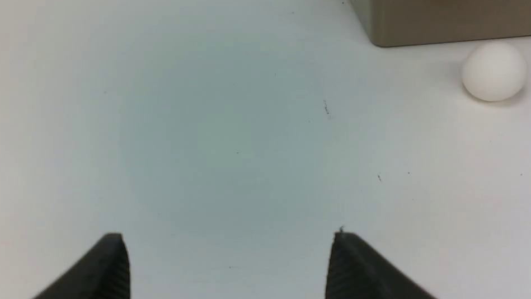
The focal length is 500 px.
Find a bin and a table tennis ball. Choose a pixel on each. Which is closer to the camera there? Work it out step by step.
Bin: pixel (461, 8), depth ≈ 38.2 cm
Table tennis ball: pixel (494, 71), depth ≈ 33.0 cm
Comparison: 33.0 < 38.2
Closer: table tennis ball
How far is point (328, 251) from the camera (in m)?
0.27
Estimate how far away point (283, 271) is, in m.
0.26
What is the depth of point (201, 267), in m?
0.27
